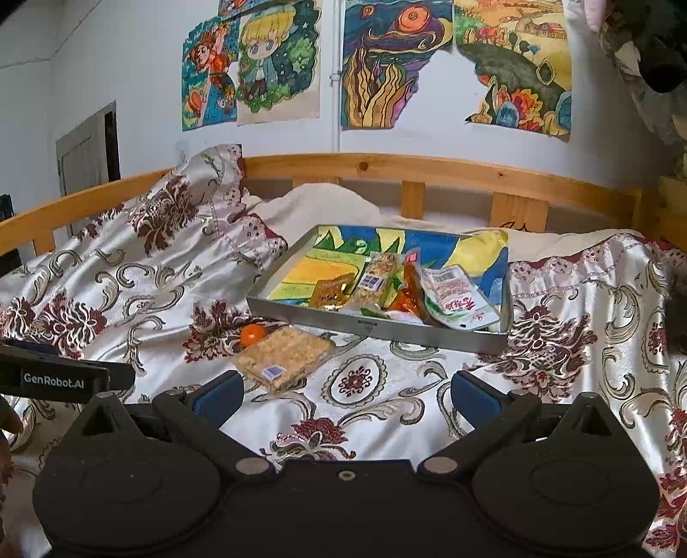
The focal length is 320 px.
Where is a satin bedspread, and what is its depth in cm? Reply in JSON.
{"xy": [151, 285], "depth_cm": 46.9}
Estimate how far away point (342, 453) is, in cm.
22.6
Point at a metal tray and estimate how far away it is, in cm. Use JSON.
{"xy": [468, 341], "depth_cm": 34.5}
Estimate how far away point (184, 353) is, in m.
0.357
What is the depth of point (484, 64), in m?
0.498
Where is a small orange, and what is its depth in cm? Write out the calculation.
Pixel: (253, 332)
Edges: (240, 340), (264, 327)
Span in the image = √((264 − 240)² + (340 − 327)²) = 27 px
True span ≈ 3.4 cm
Depth = focal length × true span ÷ span in the image = 320 × 3.4 ÷ 27 = 40.3 cm
